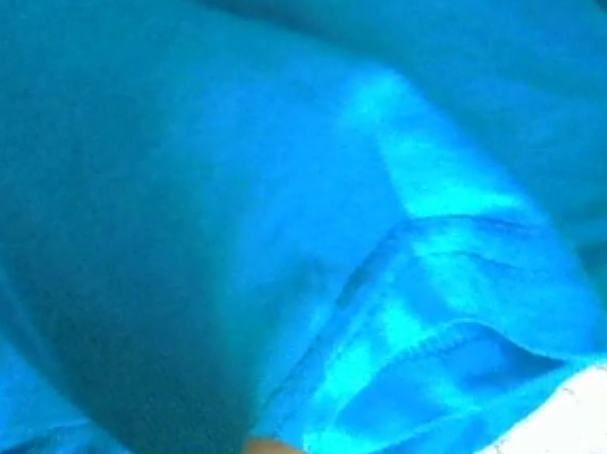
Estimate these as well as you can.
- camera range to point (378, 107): 14.3 cm
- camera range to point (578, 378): 26.0 cm
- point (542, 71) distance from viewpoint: 17.6 cm
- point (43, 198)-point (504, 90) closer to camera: point (43, 198)
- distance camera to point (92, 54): 10.4 cm
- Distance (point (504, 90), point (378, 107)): 3.9 cm
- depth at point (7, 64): 9.7 cm
